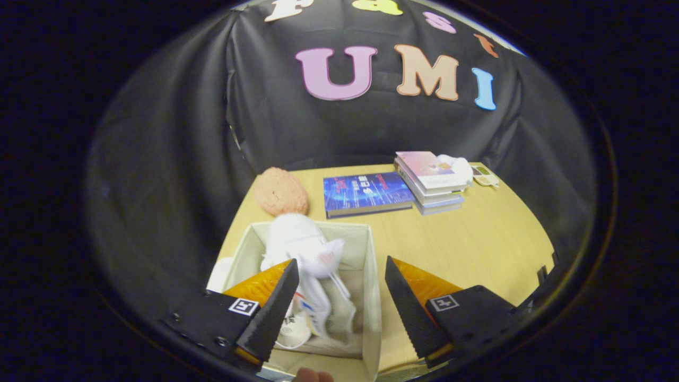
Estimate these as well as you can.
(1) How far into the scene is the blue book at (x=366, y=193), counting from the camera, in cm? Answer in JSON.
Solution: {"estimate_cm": 49.8}
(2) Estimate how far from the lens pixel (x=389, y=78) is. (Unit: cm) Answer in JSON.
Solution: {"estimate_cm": 53.4}
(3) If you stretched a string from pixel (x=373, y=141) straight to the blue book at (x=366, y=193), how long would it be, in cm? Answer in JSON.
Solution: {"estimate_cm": 37.5}
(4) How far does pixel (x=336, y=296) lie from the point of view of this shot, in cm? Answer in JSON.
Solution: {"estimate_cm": 28.5}
